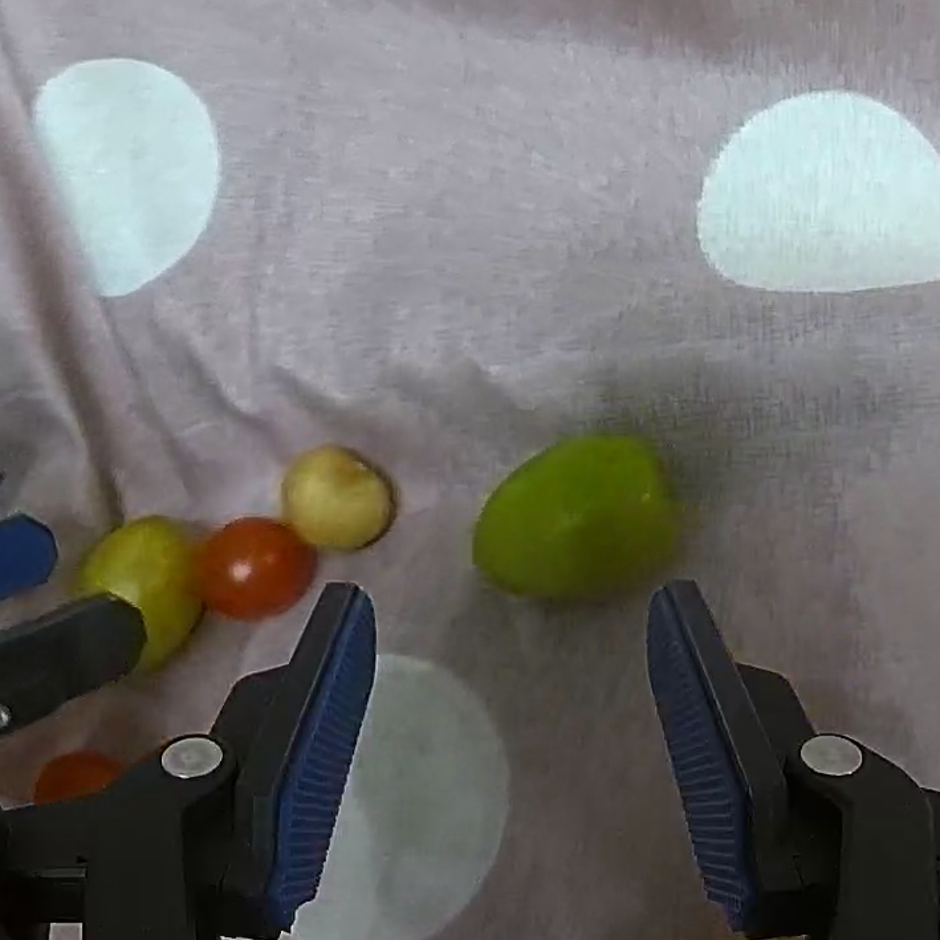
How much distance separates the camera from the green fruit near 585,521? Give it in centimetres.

Its depth is about 15.6 cm.

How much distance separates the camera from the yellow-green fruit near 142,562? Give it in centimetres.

Its depth is about 19.1 cm.

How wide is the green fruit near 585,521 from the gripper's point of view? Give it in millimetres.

Best guess: 41 mm.

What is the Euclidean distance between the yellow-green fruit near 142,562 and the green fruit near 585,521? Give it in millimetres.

Just about 117 mm.

